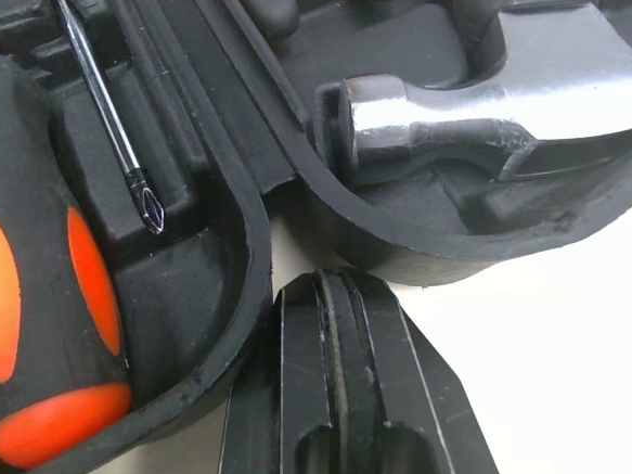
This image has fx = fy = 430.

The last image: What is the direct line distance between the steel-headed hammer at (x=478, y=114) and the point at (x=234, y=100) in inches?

2.1 in

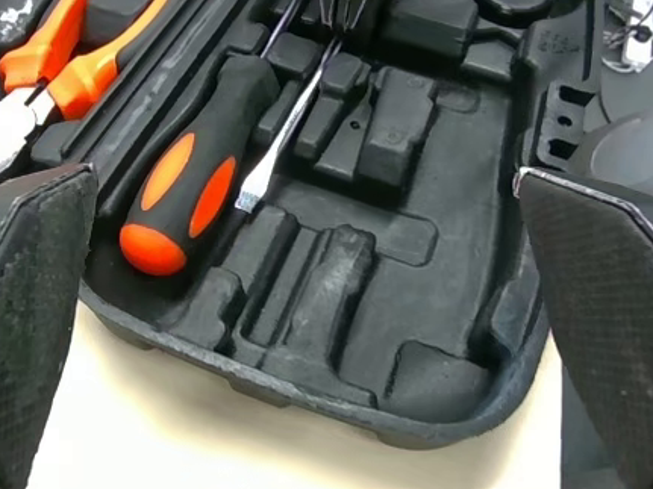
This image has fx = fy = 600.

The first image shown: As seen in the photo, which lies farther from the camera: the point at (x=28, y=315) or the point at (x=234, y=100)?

the point at (x=234, y=100)

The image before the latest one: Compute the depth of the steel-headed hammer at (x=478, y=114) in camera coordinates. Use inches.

3.5 in

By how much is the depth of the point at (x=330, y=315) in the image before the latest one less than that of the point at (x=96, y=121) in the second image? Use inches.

4.8 in

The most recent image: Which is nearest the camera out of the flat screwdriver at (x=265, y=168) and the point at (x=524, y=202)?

the point at (x=524, y=202)

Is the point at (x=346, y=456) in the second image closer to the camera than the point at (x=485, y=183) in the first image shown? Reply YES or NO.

NO

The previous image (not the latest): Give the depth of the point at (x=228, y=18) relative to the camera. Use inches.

4.1 in

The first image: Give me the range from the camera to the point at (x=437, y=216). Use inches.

4.0 in

